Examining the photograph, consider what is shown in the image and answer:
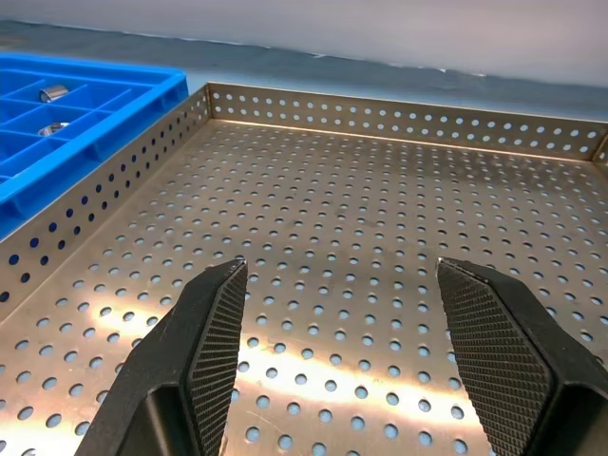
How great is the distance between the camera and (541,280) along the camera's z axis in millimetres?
262

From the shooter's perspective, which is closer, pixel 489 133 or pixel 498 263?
pixel 498 263

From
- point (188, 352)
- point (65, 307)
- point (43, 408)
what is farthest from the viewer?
point (65, 307)

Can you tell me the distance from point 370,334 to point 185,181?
0.219 m

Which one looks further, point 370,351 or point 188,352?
point 370,351

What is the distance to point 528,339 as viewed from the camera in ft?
0.219

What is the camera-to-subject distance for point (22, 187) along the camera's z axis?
0.782 ft

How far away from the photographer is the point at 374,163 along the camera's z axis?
1.244 ft

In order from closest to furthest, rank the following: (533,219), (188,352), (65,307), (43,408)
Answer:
1. (188,352)
2. (43,408)
3. (65,307)
4. (533,219)

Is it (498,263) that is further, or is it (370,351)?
(498,263)

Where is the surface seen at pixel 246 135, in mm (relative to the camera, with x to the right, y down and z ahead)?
(-58, -103, 420)

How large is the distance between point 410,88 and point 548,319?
50.8 centimetres

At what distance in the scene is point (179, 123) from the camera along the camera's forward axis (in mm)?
383

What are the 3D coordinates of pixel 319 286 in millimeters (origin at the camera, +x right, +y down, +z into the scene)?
(14, 39, 251)

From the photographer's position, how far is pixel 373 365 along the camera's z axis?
20.9cm

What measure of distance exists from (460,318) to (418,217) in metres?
0.236

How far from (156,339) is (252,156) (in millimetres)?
330

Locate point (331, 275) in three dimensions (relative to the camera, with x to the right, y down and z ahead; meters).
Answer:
(0.022, 0.033, 0.259)

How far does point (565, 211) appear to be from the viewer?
32.6 cm

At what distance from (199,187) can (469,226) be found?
233 mm

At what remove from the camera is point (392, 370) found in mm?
208

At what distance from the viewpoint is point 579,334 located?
0.752 ft

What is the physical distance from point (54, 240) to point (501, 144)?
0.421m
